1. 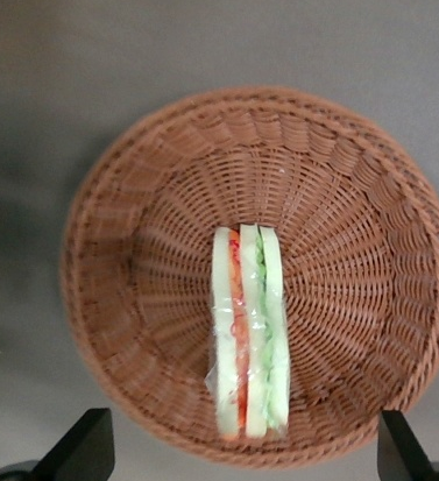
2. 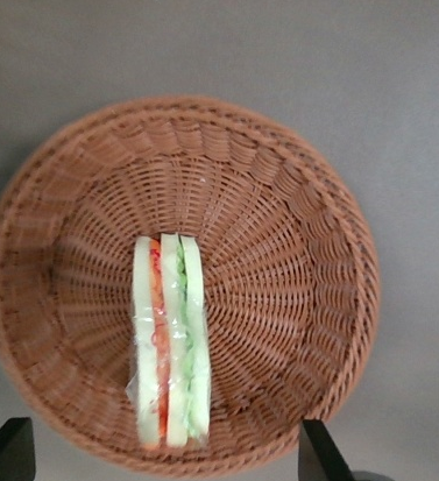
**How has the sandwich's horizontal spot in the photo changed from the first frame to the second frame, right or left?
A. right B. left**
B

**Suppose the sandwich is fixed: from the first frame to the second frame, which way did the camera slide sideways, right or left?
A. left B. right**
B

